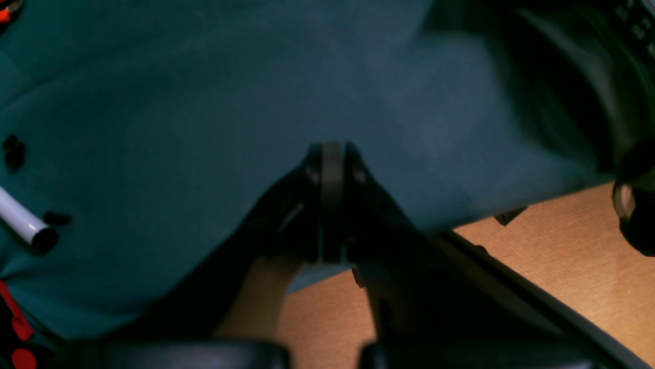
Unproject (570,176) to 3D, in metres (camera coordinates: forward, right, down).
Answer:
(0.170, 0.147, -0.007)

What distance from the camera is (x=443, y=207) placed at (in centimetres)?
17.8

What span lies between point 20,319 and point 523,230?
107.4 centimetres

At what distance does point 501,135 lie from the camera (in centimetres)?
17.1

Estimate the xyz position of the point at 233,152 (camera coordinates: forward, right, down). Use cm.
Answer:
(18.8, -6.7, -2.4)

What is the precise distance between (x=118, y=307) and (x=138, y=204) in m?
0.082

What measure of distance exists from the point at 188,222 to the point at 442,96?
0.190 m

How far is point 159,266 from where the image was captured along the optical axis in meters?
0.201

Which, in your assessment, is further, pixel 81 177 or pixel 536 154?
pixel 81 177

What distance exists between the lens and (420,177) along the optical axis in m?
0.178

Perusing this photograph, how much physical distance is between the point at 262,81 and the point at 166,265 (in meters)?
0.147

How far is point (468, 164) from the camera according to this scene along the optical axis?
0.572 feet

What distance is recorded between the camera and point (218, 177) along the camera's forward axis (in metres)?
0.191

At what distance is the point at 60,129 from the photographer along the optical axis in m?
0.199

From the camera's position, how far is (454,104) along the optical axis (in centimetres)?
17.2

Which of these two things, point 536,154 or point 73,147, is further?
point 73,147

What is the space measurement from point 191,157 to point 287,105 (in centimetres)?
7.6

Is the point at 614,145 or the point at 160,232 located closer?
the point at 614,145

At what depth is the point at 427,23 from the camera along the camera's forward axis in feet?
0.555

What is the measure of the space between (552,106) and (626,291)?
3.662ft

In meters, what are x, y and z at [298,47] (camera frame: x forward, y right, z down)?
(0.178, -0.022, -0.089)
